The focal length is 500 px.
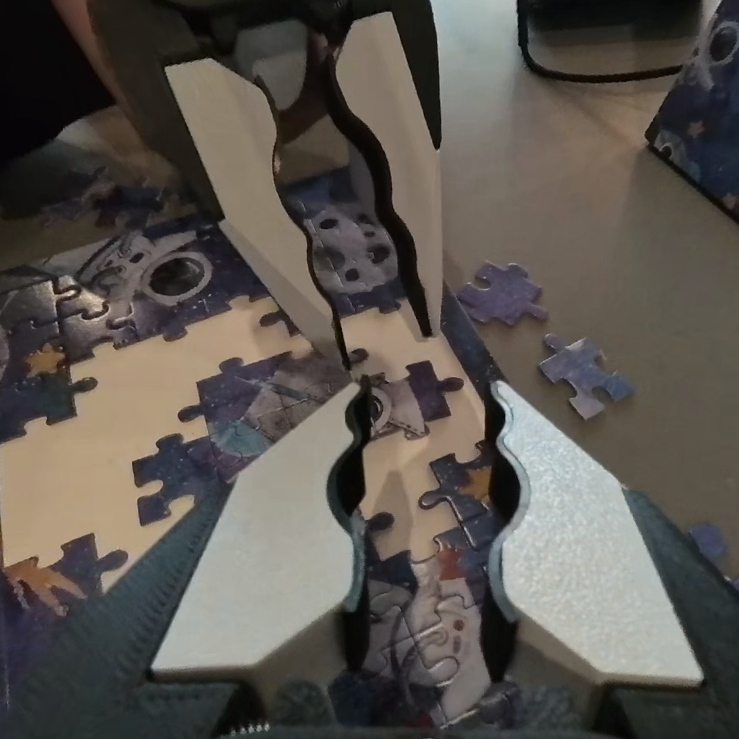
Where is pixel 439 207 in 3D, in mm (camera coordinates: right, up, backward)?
(27, 56, -185)

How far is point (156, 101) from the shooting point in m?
0.160

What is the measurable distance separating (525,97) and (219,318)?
0.736 ft

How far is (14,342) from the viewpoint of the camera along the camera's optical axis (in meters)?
0.248

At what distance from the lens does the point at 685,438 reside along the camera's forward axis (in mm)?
180

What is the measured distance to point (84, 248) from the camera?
0.278 meters

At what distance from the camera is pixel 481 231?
254 millimetres

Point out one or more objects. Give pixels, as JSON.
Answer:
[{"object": "black cable", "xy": [594, 78]}]

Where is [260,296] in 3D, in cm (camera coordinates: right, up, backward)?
(-4.8, 3.2, -24.7)

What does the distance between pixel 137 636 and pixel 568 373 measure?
0.181m

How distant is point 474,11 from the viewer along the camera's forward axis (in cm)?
36.8

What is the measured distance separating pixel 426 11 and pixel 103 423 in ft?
0.629

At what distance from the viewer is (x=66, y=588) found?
0.595 ft

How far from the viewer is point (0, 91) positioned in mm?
260
